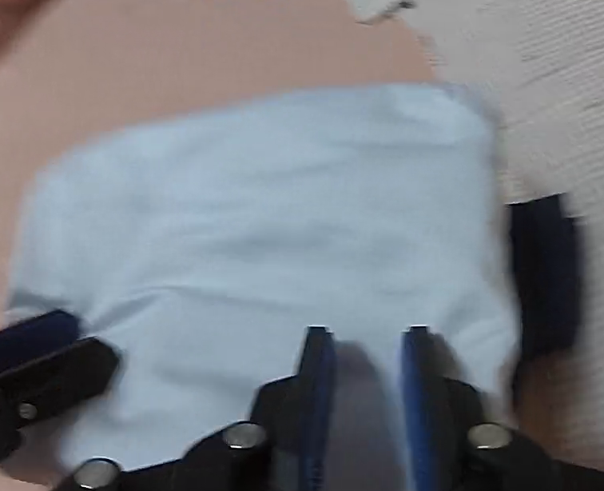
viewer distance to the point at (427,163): 0.141 m
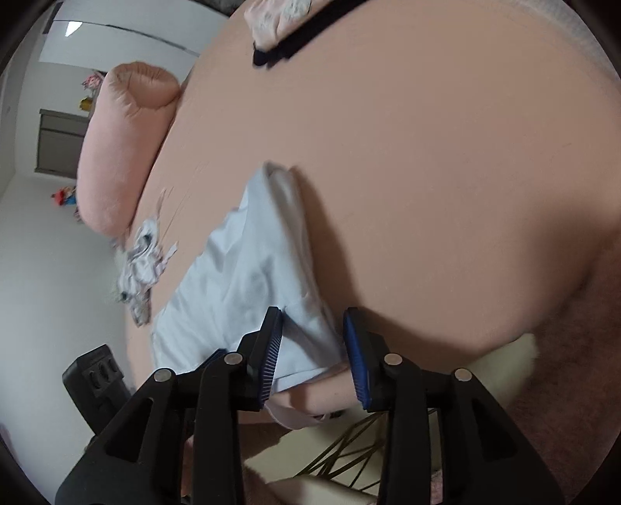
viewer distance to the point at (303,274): 0.133 m
